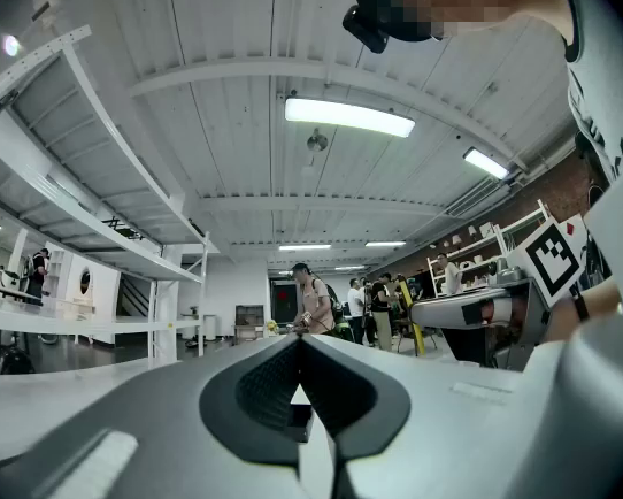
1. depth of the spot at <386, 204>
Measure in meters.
About 3.17 m.
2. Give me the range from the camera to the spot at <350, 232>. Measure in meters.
About 4.37 m.
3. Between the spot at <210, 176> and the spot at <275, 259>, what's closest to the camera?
The spot at <210, 176>.
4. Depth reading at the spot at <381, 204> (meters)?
About 3.14 m.
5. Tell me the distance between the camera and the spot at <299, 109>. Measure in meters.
About 1.15 m.
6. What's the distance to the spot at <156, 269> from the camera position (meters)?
About 1.03 m.
